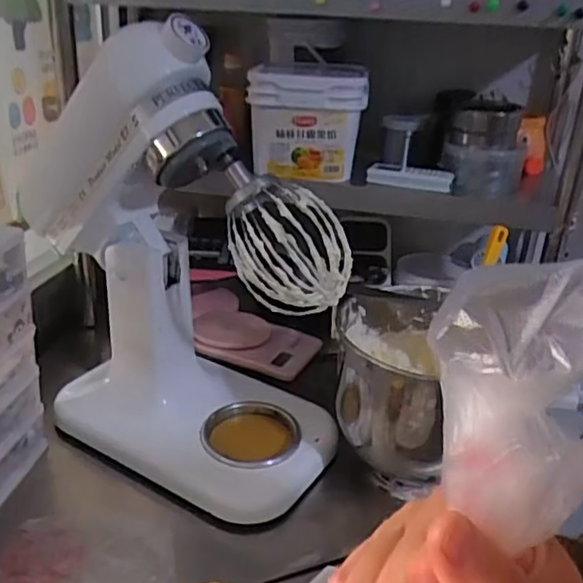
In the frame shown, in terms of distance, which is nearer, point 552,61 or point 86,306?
point 552,61

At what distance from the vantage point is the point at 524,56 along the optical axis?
103.6 cm

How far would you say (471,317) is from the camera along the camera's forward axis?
0.212 m

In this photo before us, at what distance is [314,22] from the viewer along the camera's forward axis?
2.985ft

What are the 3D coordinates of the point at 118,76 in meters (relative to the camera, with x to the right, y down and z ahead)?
(-0.185, -0.229, 0.667)

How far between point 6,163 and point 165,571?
654mm

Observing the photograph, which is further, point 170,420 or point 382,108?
point 382,108

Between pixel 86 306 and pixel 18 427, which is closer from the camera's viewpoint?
pixel 18 427

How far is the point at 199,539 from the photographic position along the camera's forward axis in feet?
2.766

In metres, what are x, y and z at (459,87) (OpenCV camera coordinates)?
(0.283, -0.346, 1.069)

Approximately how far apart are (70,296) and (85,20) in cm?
50.3

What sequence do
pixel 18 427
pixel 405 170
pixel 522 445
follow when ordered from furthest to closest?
1. pixel 405 170
2. pixel 18 427
3. pixel 522 445

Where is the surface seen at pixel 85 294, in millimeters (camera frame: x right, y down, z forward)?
(-356, 6, 1077)

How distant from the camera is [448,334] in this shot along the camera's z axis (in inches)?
8.54

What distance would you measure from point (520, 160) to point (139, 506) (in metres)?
0.721

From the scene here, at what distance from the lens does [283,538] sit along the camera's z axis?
87.4 centimetres

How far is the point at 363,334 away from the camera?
819mm

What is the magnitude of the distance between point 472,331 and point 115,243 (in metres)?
0.634

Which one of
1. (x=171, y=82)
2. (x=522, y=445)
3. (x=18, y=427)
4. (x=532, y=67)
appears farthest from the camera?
(x=532, y=67)

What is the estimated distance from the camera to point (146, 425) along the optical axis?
2.607 ft

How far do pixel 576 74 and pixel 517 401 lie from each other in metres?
0.912

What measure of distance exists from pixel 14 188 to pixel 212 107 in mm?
443

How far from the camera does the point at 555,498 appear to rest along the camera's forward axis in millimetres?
199
